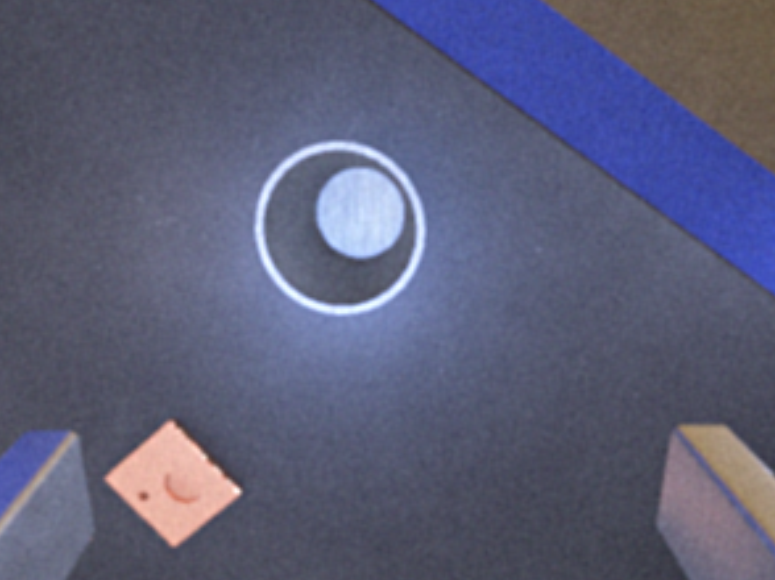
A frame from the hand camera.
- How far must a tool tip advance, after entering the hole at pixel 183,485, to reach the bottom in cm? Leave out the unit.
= 0.5
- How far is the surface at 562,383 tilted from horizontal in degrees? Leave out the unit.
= 0
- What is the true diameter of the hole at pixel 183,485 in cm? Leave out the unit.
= 2.6
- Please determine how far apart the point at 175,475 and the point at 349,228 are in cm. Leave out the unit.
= 20.5
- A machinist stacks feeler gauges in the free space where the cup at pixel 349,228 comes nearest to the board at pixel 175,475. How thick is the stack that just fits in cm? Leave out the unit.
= 15.1
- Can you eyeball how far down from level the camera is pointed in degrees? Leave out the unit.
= 77
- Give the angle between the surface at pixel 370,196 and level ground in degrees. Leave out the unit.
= 0
